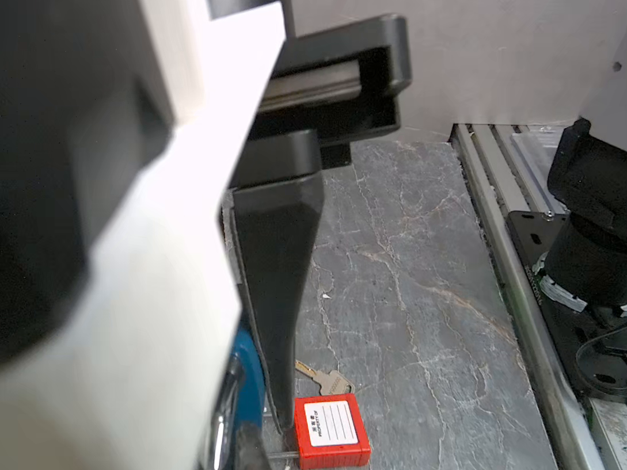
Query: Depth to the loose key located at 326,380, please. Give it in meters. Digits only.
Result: 0.317
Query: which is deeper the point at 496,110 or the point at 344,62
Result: point at 496,110
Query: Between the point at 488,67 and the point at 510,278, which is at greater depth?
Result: point at 488,67
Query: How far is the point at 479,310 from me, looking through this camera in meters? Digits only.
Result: 0.385
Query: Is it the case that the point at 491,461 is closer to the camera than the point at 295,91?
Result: No.
